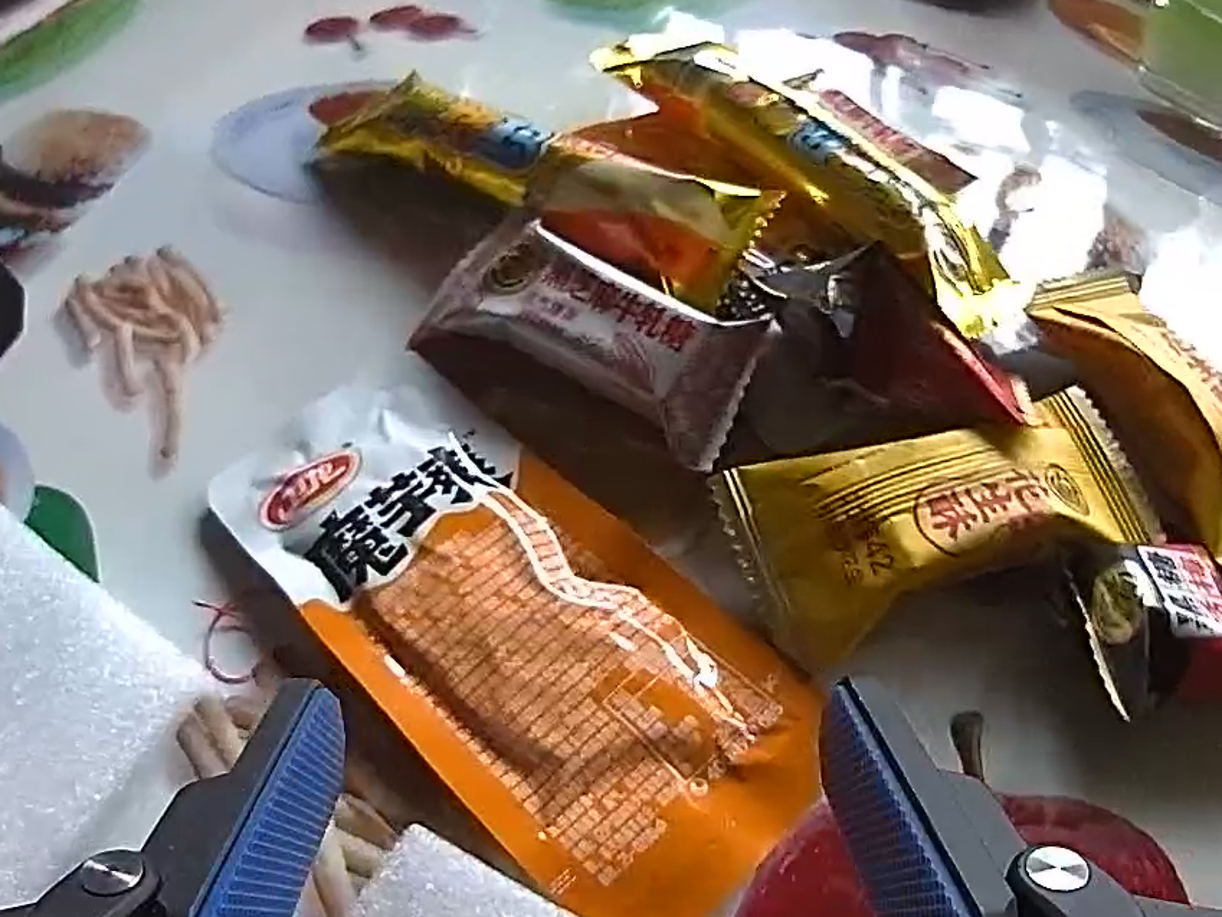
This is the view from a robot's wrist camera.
After swapping the positions of the gold packet near column 1205, row 446 and the orange pouch in an editor, which side of the orange pouch is the gold packet near column 1205, row 446 on, right or left?
left

Were this image turned on its side clockwise, would the gold packet near column 1205, row 446 be shown above or below the orange pouch?
below

